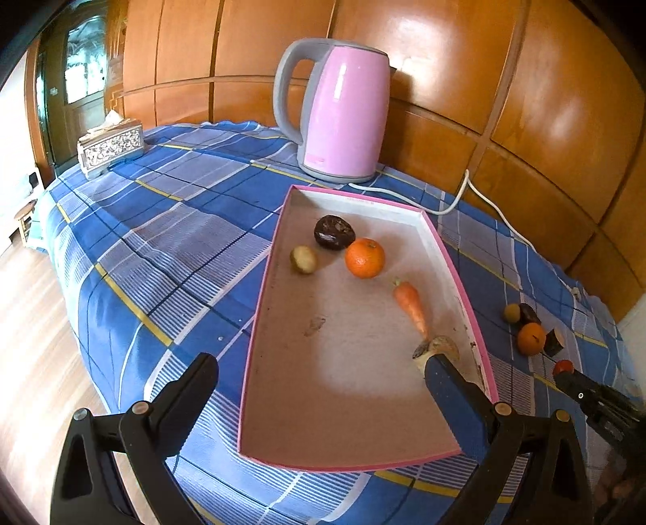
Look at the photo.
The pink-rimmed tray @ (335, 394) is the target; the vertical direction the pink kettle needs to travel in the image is down.
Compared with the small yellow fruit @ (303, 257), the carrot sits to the right in the photo.
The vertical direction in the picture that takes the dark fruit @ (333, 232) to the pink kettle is up.
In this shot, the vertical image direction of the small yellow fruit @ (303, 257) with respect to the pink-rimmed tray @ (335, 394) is up.
